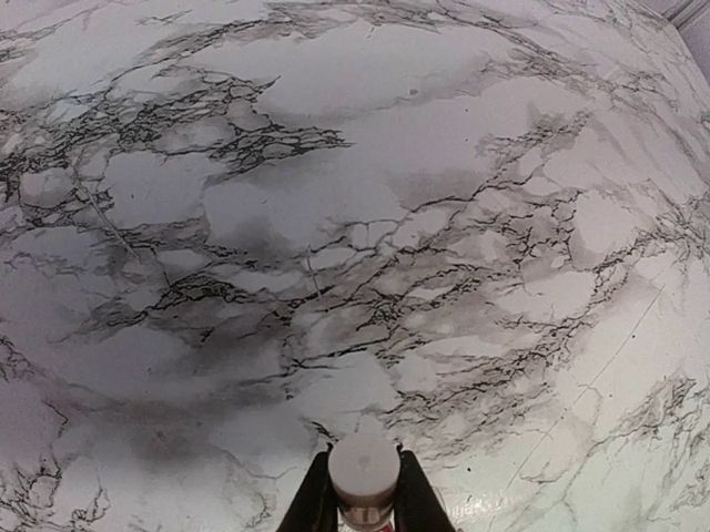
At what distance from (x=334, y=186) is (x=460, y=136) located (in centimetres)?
8.1

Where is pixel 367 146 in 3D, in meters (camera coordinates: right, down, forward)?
(0.003, -0.064, 0.184)

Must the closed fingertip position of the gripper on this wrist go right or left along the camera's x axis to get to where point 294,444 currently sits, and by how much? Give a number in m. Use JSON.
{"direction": "left", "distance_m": 0.030}

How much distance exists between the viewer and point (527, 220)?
0.639ft

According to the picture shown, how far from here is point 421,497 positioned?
67mm

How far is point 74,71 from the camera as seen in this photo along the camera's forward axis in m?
0.160

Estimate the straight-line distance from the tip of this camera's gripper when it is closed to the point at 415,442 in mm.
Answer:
72

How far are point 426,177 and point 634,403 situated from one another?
193 mm

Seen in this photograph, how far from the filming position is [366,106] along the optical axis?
0.190m

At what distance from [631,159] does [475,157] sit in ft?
0.510

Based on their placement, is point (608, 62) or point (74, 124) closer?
point (74, 124)

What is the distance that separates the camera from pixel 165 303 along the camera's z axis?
0.486 feet

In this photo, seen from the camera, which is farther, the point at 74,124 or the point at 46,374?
the point at 74,124

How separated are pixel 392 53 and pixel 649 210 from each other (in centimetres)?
22.0

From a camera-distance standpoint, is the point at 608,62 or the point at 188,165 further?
the point at 608,62

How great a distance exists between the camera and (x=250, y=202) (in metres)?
0.165

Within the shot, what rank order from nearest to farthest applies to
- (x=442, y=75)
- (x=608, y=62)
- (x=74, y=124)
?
(x=74, y=124), (x=442, y=75), (x=608, y=62)

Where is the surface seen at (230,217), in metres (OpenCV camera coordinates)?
(-0.060, -0.025, 0.162)

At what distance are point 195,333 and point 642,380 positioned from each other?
262 mm

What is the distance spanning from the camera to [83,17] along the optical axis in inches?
6.65

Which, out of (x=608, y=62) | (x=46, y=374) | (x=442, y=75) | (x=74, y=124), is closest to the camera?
(x=46, y=374)

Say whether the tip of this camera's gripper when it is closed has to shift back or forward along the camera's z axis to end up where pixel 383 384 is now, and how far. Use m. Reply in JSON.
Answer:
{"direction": "forward", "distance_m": 0.067}

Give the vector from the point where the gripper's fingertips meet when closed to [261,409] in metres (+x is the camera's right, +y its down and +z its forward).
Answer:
(-0.043, 0.004, 0.054)

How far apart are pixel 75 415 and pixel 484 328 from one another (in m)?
0.198

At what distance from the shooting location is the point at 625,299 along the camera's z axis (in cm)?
20.0

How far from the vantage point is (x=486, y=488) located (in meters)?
0.158

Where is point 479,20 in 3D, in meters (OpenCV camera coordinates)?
(0.089, -0.192, 0.230)
